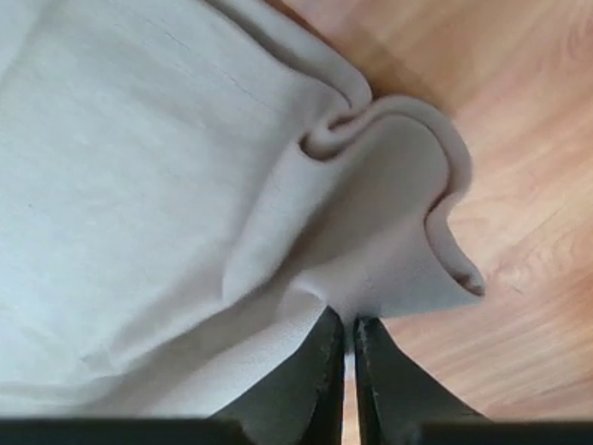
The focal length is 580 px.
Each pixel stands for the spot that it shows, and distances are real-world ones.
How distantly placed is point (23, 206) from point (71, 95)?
0.063 meters

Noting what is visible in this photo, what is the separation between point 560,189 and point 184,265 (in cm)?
13.5

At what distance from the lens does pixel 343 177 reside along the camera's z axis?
0.561 ft

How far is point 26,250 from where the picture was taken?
0.767 feet

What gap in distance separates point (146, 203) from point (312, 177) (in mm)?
60

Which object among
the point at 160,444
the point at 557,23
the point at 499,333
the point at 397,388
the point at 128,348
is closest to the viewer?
the point at 160,444

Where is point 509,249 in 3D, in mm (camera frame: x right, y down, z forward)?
(66, 8, 175)

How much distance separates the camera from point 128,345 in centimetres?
27.6

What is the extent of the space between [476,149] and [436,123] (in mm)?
13

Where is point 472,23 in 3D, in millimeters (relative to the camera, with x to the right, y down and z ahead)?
(38, -43, 124)

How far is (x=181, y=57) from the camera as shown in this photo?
0.149 m

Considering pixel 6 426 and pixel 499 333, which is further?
pixel 499 333

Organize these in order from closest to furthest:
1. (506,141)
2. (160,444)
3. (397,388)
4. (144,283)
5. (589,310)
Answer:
(160,444) < (397,388) < (506,141) < (589,310) < (144,283)

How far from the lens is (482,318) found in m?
0.206

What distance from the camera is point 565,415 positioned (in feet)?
0.822

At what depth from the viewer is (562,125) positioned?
138 mm

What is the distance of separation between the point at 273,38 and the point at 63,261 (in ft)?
0.466

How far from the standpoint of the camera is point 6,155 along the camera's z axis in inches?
7.51

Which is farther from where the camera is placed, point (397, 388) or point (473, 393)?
point (473, 393)

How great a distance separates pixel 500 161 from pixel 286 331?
10.0 centimetres

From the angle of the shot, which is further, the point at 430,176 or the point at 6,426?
the point at 430,176

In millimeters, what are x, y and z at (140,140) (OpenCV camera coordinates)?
(-45, -24, 176)

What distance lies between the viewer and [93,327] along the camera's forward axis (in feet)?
0.893
